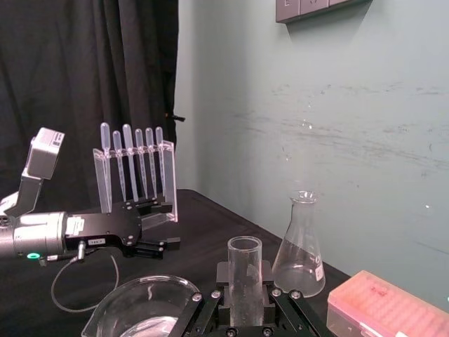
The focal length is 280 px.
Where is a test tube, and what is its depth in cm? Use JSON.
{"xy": [251, 310], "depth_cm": 14.3}
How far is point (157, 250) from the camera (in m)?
0.37
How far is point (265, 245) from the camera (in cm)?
56.4
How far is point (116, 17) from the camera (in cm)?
88.9
